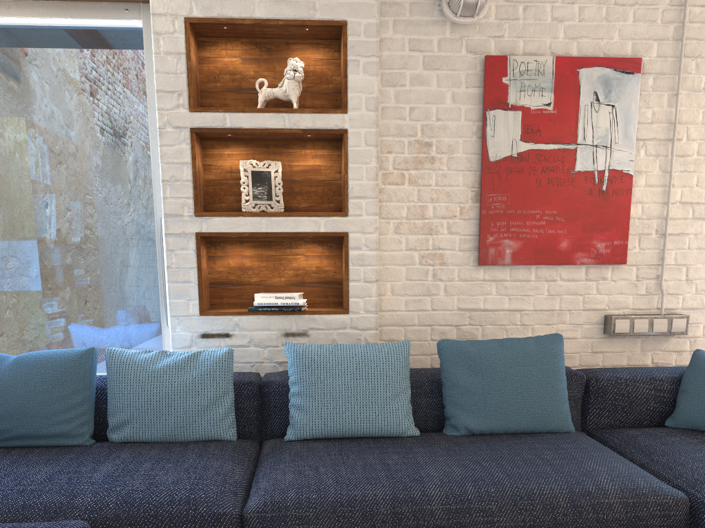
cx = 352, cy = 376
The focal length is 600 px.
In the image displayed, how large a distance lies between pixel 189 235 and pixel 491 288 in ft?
4.81

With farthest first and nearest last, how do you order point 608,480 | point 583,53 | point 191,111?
point 583,53
point 191,111
point 608,480

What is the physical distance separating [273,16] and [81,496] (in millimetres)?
2073

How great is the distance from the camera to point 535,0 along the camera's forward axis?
2.76 m

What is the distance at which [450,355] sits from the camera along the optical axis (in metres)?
2.48

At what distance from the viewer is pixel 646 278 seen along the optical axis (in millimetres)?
3029

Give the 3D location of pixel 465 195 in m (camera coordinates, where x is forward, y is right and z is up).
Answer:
(2.90, 0.54, 0.87)

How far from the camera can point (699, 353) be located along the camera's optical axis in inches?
106

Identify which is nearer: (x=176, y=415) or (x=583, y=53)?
(x=176, y=415)

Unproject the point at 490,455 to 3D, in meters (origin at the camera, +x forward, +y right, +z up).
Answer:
(2.19, 0.50, -0.29)

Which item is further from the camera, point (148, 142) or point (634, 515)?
point (148, 142)

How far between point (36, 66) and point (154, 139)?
624 mm

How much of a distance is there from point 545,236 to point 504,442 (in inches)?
45.6

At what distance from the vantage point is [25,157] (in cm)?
282

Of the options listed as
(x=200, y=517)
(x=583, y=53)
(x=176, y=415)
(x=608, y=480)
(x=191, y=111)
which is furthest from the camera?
(x=583, y=53)

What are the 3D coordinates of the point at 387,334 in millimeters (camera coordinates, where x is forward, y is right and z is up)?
(2992, 173, 206)

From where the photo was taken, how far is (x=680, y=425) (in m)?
2.55

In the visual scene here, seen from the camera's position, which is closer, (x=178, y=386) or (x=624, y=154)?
(x=178, y=386)

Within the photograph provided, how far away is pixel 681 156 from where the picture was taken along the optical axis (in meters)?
2.93

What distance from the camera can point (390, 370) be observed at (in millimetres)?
2429

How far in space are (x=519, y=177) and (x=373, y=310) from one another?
953 mm

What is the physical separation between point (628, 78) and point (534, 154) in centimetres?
55

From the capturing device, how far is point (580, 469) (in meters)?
2.04
